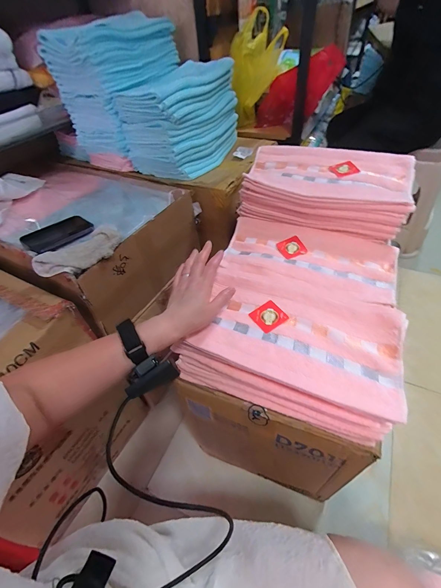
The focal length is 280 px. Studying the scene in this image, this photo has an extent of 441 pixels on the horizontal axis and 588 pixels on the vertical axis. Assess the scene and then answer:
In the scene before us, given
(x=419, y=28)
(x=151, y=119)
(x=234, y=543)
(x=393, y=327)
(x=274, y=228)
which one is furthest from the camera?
(x=419, y=28)

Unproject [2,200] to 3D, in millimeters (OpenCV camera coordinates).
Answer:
(-562, -240, 723)

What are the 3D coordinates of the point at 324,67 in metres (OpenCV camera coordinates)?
(0.324, -0.704, 0.872)

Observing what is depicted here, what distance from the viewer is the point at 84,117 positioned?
823 millimetres

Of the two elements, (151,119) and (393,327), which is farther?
(151,119)

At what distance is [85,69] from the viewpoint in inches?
27.38

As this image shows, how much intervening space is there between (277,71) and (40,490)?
4.632 feet

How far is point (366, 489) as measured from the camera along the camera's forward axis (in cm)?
76.7

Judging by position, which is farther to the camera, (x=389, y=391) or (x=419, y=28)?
(x=419, y=28)

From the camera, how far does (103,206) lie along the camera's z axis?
0.77 m

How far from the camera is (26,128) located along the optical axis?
82.1 cm

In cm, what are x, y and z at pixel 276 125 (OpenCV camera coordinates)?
(22.0, -66.2, 110.1)

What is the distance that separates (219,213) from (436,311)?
0.97m

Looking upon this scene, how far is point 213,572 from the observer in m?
0.33

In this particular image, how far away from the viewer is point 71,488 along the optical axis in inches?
26.40

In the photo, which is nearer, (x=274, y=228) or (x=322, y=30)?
(x=274, y=228)

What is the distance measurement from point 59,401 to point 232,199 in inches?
24.29

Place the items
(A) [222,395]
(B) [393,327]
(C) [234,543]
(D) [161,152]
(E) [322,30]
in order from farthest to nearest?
(E) [322,30] > (D) [161,152] > (A) [222,395] > (B) [393,327] > (C) [234,543]

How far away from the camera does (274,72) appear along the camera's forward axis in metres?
1.01

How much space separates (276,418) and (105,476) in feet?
2.01

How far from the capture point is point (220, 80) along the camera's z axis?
31.79 inches

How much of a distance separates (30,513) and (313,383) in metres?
0.65

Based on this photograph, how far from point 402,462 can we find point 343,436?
1.803 ft
